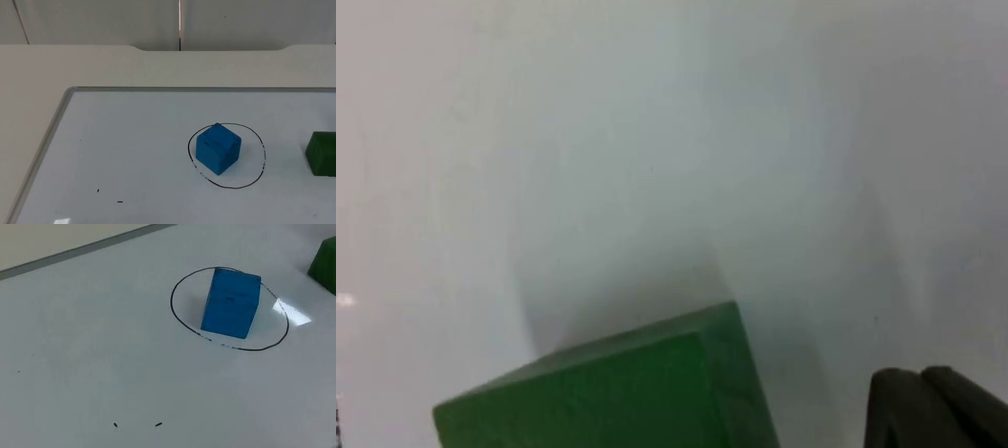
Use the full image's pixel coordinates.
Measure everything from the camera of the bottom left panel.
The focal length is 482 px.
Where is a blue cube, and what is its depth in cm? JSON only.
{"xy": [229, 303], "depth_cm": 49.4}
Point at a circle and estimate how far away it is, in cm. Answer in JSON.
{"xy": [184, 322], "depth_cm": 54.6}
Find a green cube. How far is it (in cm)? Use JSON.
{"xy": [333, 263], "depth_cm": 56.7}
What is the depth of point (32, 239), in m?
0.643
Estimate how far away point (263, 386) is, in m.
0.490
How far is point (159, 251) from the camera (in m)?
0.632
